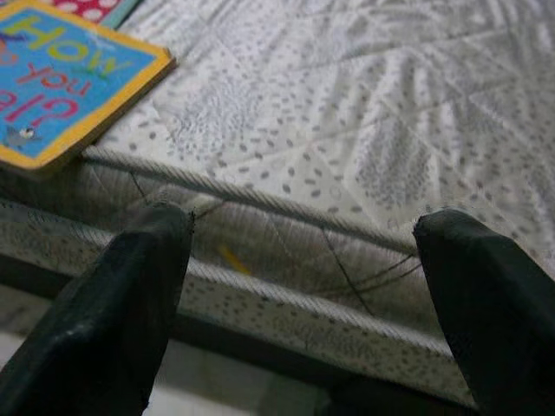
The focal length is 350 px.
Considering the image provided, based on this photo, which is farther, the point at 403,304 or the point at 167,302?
the point at 403,304

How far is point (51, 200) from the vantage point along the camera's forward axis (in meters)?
0.27

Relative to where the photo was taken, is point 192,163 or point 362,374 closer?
point 192,163

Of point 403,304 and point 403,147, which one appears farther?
point 403,147

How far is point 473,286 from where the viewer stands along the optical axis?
0.07m

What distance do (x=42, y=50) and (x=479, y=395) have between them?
0.37 meters

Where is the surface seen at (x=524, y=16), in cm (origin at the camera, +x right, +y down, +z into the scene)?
(35.7, -27.6, 51.4)

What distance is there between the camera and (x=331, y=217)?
249 millimetres

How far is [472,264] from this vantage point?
0.07 meters

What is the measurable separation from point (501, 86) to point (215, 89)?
0.31 metres

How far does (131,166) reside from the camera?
0.25 m

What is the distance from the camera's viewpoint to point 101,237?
0.28m

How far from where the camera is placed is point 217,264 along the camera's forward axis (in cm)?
27.3

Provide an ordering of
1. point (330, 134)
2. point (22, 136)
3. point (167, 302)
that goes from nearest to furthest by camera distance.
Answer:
1. point (167, 302)
2. point (22, 136)
3. point (330, 134)

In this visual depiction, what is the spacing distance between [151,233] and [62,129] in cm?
22.4

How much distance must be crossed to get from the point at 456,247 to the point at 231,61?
12.52 inches

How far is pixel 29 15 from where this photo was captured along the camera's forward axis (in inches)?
12.81

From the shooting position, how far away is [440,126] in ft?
1.08

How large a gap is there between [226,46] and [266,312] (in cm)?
26.5

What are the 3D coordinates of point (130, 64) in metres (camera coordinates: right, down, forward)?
(-0.131, -0.126, 0.313)

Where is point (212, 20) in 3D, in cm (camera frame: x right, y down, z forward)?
(-7.2, -20.6, 38.9)

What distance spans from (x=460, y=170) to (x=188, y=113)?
233 mm

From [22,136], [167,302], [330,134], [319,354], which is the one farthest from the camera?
[319,354]
